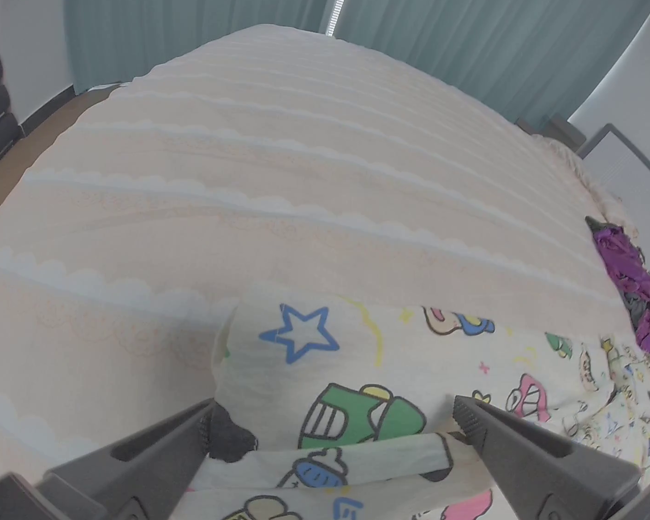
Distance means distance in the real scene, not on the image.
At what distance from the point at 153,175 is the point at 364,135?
0.680 feet

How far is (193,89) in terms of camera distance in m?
0.241

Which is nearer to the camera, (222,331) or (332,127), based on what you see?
(222,331)

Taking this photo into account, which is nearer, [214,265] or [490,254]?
[214,265]

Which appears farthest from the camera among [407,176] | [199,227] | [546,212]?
[546,212]

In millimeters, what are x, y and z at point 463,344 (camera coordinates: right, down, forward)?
(72, 43, 108)

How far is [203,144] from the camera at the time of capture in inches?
6.98

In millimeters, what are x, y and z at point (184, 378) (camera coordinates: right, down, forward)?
(-59, 47, 84)

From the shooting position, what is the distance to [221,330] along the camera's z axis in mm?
95

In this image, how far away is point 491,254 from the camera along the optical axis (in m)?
0.189

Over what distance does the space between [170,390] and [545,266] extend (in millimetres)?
354

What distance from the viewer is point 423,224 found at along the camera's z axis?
0.599 ft

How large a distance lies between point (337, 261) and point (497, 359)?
0.361 feet

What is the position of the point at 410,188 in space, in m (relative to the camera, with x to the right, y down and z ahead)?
(0.078, -0.067, 0.210)

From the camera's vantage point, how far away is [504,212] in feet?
0.824

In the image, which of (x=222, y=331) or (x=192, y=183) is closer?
(x=222, y=331)

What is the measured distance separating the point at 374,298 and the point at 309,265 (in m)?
0.041

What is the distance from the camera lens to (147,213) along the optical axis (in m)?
0.127

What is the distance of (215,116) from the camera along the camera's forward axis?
0.679ft

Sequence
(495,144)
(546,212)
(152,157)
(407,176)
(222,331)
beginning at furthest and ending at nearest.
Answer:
(495,144), (546,212), (407,176), (152,157), (222,331)

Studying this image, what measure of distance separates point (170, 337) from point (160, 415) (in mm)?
34

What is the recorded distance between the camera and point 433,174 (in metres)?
0.243

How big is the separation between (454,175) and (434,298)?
0.194 metres
